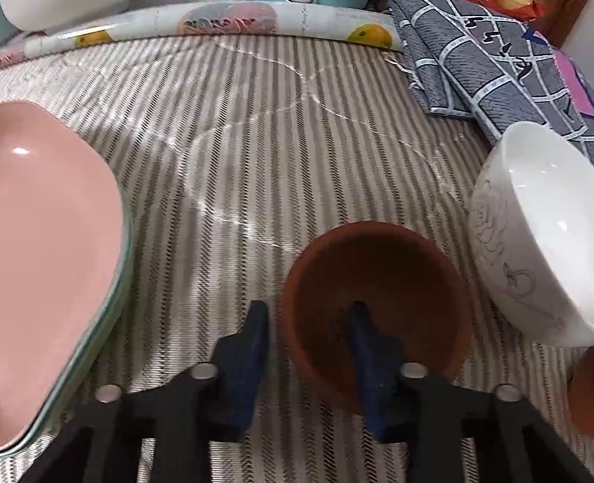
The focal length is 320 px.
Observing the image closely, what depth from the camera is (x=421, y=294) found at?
121 mm

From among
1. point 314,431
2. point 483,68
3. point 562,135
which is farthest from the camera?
point 562,135

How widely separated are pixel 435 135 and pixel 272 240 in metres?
0.139

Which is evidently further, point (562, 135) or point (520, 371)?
point (562, 135)

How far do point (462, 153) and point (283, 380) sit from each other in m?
0.183

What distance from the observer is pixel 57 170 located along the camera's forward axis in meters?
0.115

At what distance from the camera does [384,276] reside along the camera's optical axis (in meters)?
0.126

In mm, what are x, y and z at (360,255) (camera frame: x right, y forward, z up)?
(24, 122, -6)

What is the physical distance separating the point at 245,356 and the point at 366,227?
63 mm

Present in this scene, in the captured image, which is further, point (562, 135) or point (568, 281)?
point (562, 135)

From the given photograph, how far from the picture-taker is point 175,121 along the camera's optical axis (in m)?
0.172

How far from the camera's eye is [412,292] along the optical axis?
12.3 centimetres

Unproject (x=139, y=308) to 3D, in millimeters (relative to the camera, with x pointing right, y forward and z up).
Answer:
(-66, 122, -28)

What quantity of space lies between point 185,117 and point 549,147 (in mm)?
218

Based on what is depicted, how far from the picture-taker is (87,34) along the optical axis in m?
0.189

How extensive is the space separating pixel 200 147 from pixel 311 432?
148 mm

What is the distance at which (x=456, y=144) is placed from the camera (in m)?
0.198

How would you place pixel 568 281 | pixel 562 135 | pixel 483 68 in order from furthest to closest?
pixel 562 135 > pixel 483 68 > pixel 568 281

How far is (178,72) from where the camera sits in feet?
0.637

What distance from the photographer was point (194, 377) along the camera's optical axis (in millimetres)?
76

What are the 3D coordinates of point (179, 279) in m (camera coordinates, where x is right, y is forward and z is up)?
(-0.050, 0.130, -0.017)

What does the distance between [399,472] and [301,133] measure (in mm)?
181

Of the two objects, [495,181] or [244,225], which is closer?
[495,181]
